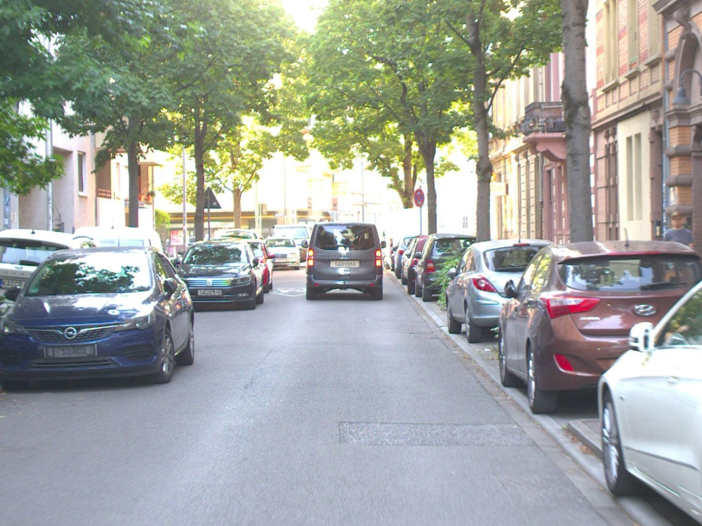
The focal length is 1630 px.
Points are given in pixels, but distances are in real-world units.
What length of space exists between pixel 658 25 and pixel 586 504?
26932 mm

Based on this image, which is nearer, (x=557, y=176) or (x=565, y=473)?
(x=565, y=473)

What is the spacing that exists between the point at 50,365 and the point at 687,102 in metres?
16.9

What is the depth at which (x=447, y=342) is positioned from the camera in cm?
2389

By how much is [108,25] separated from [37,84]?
2426 mm

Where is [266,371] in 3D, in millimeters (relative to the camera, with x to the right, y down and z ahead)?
(-963, 1231, 18575)

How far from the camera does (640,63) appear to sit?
37539 mm

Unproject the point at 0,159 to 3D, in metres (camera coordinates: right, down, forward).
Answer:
(-4.45, -1.30, 20.67)

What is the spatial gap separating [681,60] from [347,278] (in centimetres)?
1002

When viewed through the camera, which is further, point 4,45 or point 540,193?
point 540,193

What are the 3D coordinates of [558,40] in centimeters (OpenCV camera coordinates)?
(415, -443, 3256)

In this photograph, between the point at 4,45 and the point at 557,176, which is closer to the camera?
the point at 4,45

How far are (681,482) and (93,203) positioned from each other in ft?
145

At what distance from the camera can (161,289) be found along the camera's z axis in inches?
693

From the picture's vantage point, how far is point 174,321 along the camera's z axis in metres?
17.0

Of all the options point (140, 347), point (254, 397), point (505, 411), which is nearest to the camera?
point (505, 411)

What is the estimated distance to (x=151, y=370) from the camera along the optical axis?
1672 cm

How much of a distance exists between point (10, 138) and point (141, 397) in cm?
583

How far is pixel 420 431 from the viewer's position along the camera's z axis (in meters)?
12.8

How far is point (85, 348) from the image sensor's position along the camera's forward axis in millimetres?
16476

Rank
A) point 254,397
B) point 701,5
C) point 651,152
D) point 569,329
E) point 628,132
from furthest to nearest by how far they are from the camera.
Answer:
point 628,132, point 651,152, point 701,5, point 254,397, point 569,329

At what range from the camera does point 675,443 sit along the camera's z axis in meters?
7.80

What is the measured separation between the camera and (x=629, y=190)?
39656 millimetres
